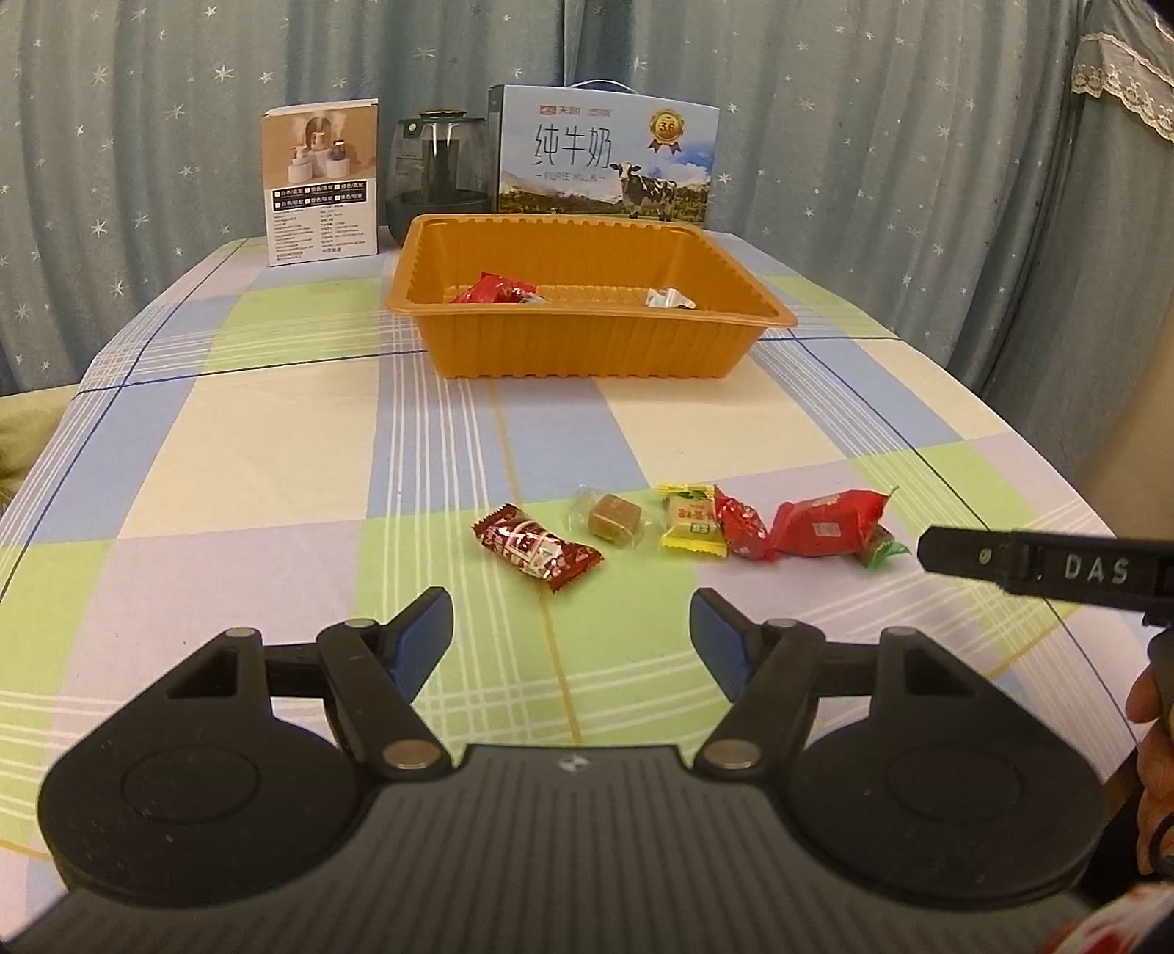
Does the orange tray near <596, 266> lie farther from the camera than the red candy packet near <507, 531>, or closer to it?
farther
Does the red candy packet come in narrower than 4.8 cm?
yes
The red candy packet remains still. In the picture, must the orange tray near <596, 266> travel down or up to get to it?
down
